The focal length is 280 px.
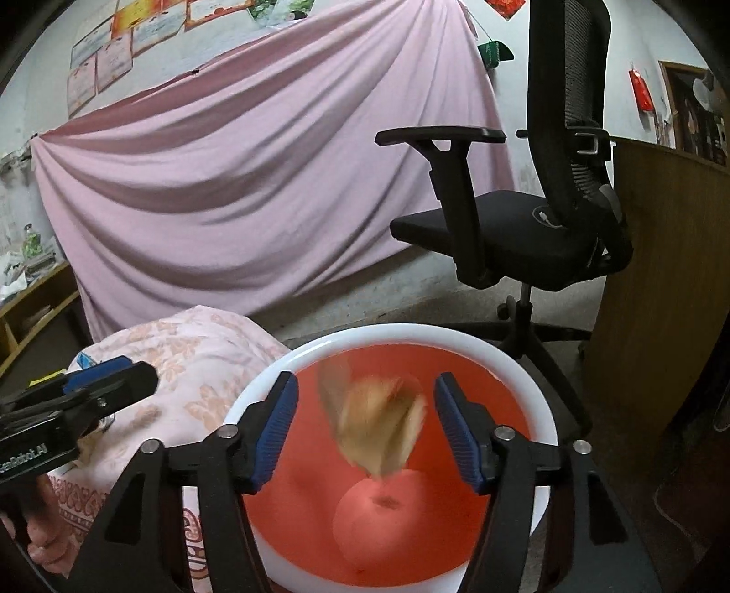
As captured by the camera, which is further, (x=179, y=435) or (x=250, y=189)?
(x=250, y=189)

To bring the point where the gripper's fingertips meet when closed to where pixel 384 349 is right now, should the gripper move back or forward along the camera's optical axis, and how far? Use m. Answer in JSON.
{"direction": "forward", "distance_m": 0.176}

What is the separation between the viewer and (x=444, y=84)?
76.8cm

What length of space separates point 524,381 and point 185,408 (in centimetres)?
30.2

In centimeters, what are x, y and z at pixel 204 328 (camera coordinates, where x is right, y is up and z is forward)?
(-19.6, -2.9, 31.0)

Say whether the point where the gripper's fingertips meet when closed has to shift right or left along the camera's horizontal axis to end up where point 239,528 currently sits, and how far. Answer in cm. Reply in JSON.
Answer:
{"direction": "left", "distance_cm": 2.8}

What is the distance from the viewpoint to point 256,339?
0.37 meters

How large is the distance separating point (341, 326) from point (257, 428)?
1129mm

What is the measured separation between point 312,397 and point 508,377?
0.20m

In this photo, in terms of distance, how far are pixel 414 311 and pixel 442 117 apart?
810 millimetres

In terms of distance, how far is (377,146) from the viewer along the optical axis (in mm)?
841

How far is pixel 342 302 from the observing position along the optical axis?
1.16m

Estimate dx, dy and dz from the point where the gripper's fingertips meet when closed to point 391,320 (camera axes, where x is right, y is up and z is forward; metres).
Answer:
(0.124, -0.032, 1.048)

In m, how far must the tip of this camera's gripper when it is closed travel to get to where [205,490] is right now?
0.09

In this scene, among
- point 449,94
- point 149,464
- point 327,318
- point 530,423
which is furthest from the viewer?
point 327,318

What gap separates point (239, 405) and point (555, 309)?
1.16 m

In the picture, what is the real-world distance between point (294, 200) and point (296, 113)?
30.1cm

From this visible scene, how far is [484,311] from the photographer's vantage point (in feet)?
3.58

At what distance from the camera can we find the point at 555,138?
0.851ft

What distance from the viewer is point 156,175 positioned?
69.1 cm

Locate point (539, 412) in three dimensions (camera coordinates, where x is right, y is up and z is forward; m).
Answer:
(0.140, -0.085, 0.176)

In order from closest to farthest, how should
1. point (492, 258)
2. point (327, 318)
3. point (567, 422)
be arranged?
point (492, 258)
point (567, 422)
point (327, 318)

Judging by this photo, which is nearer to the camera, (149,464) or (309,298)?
(149,464)

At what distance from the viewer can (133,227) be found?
2.392ft

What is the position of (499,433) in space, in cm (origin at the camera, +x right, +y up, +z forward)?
(4.2, -4.0, 7.2)

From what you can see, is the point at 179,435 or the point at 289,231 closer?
the point at 179,435

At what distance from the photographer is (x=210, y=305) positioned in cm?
92.5
